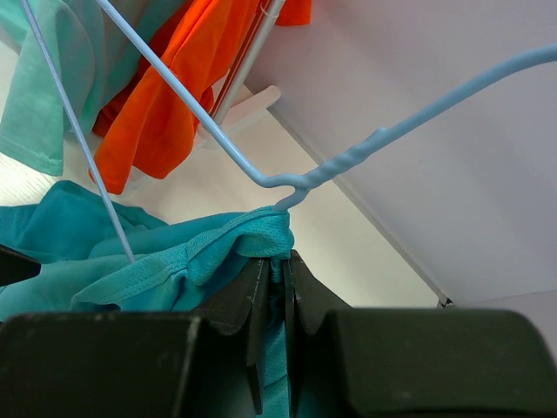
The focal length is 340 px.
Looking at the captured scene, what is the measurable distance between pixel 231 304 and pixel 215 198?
481 millimetres

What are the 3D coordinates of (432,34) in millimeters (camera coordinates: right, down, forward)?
(222, -245, 481)

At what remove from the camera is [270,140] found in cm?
66.2

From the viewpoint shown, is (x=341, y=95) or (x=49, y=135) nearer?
(x=49, y=135)

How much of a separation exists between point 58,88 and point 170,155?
0.445ft

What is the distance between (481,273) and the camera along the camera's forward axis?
0.666 metres

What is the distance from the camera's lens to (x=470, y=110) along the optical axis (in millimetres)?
510

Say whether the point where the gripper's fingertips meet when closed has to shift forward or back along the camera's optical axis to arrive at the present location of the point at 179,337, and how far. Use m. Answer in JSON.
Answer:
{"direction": "back", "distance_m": 0.113}

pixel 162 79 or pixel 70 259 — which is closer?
pixel 162 79

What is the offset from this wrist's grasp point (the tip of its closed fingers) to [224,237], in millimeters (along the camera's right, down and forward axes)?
(-20, -9, -18)

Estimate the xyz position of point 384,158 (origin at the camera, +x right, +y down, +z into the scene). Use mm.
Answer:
(204, -92, 644)

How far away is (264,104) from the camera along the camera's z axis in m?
0.666

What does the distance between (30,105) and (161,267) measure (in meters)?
0.219

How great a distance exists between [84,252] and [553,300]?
2.437ft

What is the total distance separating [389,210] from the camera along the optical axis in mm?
708

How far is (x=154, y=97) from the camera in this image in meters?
0.282

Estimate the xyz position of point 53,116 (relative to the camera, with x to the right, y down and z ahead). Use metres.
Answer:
(-0.178, -0.073, 0.272)

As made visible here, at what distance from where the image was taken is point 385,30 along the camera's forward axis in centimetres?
51.4

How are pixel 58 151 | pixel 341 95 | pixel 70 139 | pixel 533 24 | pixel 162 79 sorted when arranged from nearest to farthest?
1. pixel 162 79
2. pixel 58 151
3. pixel 533 24
4. pixel 70 139
5. pixel 341 95

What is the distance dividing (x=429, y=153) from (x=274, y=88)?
12.59 inches

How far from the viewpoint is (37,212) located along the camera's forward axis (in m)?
0.408

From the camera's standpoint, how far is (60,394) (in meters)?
0.030

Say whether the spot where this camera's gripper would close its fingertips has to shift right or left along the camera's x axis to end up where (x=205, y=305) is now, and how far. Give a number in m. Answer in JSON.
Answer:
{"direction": "left", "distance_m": 0.018}

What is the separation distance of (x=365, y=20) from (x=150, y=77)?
392 mm

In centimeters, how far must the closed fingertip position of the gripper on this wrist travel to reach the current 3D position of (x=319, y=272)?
46.7

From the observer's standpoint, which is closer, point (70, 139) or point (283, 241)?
point (283, 241)

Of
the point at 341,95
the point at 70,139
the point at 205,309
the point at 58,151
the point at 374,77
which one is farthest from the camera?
the point at 341,95
